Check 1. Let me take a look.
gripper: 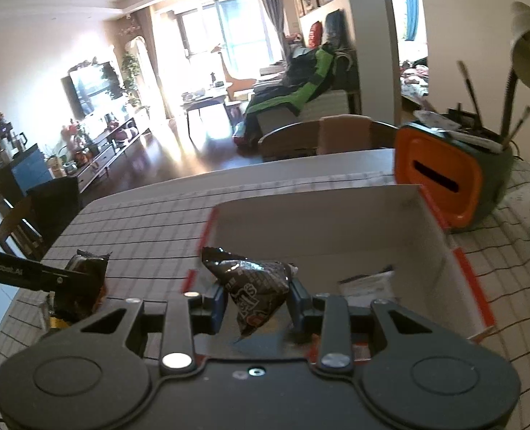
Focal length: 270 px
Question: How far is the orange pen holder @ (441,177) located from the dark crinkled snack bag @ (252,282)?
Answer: 0.37 m

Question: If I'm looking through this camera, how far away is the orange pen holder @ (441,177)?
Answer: 0.34 m

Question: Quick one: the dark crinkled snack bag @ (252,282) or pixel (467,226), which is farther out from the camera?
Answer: pixel (467,226)

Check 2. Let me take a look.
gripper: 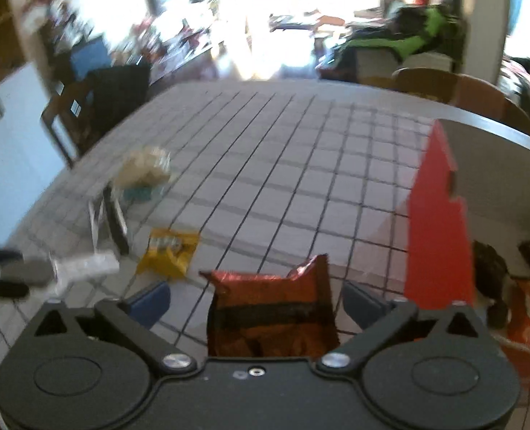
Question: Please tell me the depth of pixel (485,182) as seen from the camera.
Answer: 0.23 m

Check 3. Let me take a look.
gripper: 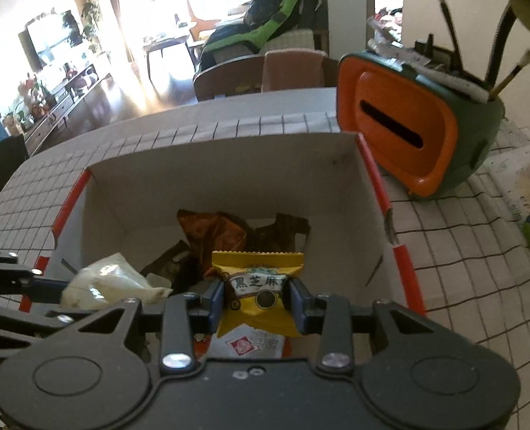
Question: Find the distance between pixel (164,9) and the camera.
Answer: 3.12 m

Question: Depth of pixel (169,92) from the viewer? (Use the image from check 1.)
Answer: 4.17 m

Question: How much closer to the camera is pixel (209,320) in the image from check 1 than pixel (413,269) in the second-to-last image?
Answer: 0.13 m

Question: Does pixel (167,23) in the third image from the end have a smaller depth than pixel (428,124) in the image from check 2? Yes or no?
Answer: no

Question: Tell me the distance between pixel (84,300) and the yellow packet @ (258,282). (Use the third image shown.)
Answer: 0.11 m

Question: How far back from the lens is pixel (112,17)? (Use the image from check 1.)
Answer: 3.01 m

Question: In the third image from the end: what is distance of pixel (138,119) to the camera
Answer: 3.81 m

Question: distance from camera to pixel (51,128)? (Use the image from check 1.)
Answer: 2.25 m

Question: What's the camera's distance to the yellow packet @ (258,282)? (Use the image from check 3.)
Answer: 0.13 m

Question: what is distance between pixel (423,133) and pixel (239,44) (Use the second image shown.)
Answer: 4.27 m

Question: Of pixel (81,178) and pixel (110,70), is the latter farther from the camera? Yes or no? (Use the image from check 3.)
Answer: yes

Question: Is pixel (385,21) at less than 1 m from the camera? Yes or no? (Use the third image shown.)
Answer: no

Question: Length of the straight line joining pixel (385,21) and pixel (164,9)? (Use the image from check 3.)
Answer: 3.29 m

